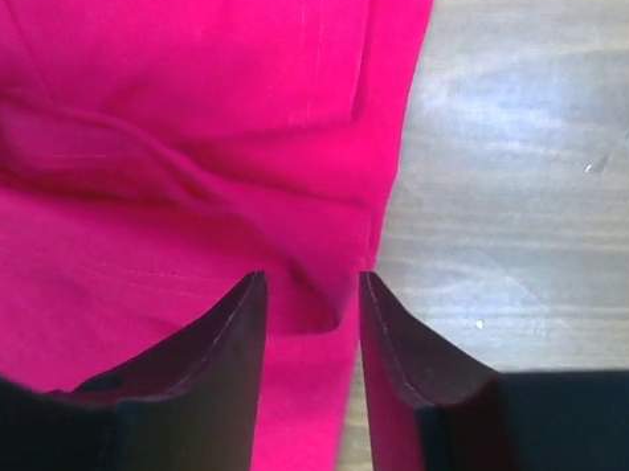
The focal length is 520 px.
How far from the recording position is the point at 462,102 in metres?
0.188

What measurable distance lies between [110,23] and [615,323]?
0.728 ft

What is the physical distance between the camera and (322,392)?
0.689 ft

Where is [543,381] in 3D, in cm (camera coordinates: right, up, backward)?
(1.5, -0.9, -3.3)

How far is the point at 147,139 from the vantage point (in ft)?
0.606

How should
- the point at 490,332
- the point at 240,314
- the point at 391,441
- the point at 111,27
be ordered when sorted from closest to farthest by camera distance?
the point at 391,441 → the point at 240,314 → the point at 111,27 → the point at 490,332

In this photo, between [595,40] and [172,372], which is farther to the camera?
[595,40]

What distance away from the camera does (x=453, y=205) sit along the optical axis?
19.7 cm

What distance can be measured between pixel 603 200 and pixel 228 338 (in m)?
0.162

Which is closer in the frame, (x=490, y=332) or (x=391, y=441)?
(x=391, y=441)

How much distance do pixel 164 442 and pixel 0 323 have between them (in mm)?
181

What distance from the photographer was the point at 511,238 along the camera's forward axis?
0.199 metres

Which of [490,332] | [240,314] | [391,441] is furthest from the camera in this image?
[490,332]

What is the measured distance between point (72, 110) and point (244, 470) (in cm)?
13.6

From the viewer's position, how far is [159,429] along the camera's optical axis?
0.204 feet

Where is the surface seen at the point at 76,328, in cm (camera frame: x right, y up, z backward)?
(-9.4, -3.7, -20.9)

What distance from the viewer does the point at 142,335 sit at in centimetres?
20.8

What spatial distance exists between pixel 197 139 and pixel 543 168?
129mm

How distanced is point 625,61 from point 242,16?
139 mm

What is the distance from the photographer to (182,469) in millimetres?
71

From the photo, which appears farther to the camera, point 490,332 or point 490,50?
point 490,332

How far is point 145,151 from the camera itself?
0.611ft

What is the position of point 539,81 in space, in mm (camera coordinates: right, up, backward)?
(83, 57, -185)
